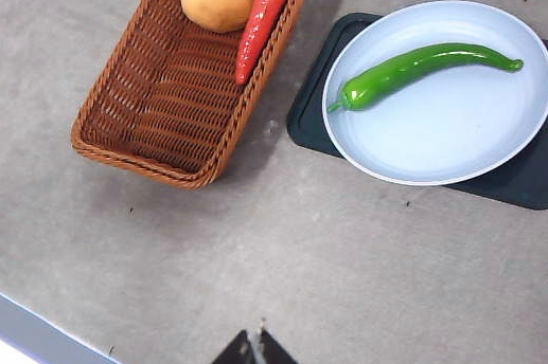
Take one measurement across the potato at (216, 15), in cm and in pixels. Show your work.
Physical size ≈ 7.1 cm
Endpoints: (187, 15), (248, 15)
Size in the image = 248 - 187 = 61 px
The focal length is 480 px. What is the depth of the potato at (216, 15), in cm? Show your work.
Depth = focal length × physical size / size in the image = 480 × 7.1 / 61 = 55.9 cm
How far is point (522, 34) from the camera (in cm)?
43.1
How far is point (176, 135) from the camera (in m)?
0.54
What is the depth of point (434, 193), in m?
0.44
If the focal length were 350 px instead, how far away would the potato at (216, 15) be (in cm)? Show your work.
Depth = focal length × physical size / size in the image = 350 × 7.1 / 61 = 40.7 cm
